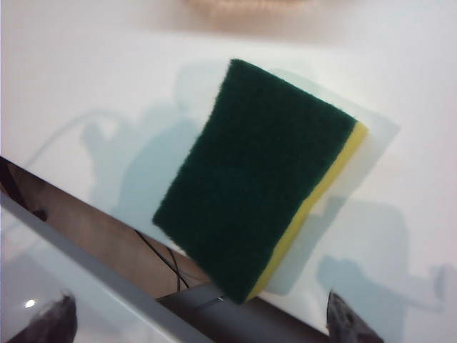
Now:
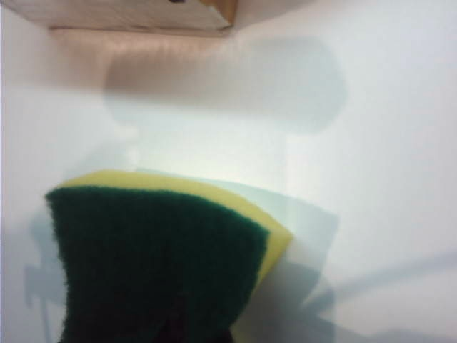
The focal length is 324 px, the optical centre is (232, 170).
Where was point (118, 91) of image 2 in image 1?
[224, 33]
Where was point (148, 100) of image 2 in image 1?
[246, 39]
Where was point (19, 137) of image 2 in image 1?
[141, 67]
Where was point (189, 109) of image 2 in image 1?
[275, 45]
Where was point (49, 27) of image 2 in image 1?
out of view
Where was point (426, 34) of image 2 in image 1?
out of view
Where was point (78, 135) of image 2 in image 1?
[189, 64]
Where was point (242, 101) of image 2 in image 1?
[313, 39]
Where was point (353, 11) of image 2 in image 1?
out of view
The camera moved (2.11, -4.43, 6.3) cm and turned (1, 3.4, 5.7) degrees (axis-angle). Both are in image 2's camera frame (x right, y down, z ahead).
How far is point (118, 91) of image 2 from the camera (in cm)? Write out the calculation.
Same point in image 1: (224, 33)
Lens distortion: small
Without the rotation = (224, 33) rotated by (-1, -3.4, -5.7) degrees = (192, 41)
Disparity in x = 192 - 118 = 74 px
Pixels from centre = 192 - 232 = -40 px
Depth = (focal length * move right - pixels from centre * move ahead) / disparity = (324 * 2.11 - (-40) * 6.3) / 74 = (683.64 - (-252)) / 74 = 935.64 / 74 = 12.6 cm
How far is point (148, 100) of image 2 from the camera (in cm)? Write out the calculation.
Same point in image 1: (246, 39)
Lens distortion: small
Without the rotation = (246, 39) rotated by (-1, -3.4, -5.7) degrees = (214, 46)
Disparity in x = 214 - 148 = 66 px
Pixels from centre = 214 - 232 = -18 px
Depth = (focal length * move right - pixels from centre * move ahead) / disparity = (324 * 2.11 - (-18) * 6.3) / 66 = (683.64 - (-113.4)) / 66 = 797.04 / 66 = 12.1 cm
